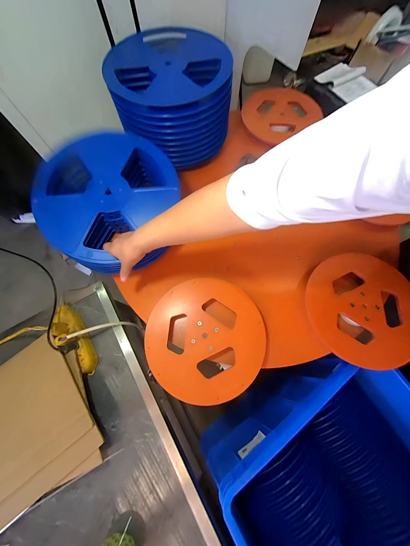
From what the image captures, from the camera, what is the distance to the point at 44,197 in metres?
0.436

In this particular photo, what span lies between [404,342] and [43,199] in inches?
34.28

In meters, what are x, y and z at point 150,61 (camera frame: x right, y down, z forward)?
(-0.137, -0.536, 0.499)

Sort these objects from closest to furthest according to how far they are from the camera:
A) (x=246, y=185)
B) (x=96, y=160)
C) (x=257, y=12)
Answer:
(x=246, y=185) → (x=96, y=160) → (x=257, y=12)

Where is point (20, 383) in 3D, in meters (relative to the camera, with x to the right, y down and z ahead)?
(-0.433, 0.260, 0.465)

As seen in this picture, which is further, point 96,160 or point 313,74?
point 313,74

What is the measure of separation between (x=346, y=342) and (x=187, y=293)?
0.385 metres

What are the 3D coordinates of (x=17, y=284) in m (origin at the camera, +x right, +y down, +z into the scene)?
(-0.969, 0.057, 1.023)

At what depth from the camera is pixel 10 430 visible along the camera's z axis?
43.3cm

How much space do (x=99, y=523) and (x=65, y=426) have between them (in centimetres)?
20.9

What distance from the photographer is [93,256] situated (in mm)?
433

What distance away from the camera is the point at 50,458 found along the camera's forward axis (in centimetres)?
40.6

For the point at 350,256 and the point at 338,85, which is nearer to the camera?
the point at 350,256

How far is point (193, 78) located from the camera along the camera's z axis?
529mm

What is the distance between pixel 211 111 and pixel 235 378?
0.643 m

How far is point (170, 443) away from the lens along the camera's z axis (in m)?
0.470

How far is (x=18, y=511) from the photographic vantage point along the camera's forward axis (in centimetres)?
38.8

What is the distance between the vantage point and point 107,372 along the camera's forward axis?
52.1cm

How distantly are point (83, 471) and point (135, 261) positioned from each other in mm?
458

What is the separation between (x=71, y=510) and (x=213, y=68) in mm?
1087

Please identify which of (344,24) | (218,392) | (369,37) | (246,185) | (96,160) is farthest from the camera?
(344,24)

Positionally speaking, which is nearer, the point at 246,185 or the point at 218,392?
the point at 246,185

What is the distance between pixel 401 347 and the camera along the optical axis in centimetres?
44.3
